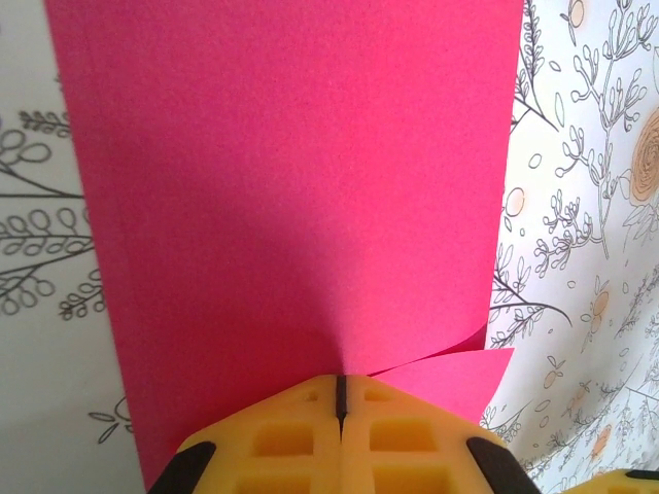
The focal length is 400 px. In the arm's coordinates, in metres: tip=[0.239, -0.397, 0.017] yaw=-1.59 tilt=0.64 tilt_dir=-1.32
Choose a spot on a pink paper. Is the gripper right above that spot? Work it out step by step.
Pink paper: at (291, 160)
Spot straight below the gripper: (336, 390)
Gap right in the picture ≈ -0.009 m
Gap up in the picture ≈ 0.055 m
Picture right, in the arm's axes = (cos(yaw), sin(yaw)) = (cos(-1.59), sin(-1.59)) = (-0.019, -1.000)
Picture up, in the arm's axes = (-sin(yaw), cos(yaw)) = (1.000, -0.019)
Move = gap right × picture right + gap up × picture up = -0.009 × (-0.019, -1.000) + 0.055 × (1.000, -0.019) = (0.055, 0.008) m
New position = tip + move = (0.239, -0.397) + (0.055, 0.008) = (0.294, -0.389) m
Length of the move = √(0.055² + 0.008²) = 0.056 m
Lined up (within 0.02 m)? 0.056 ≥ 0.02, so no
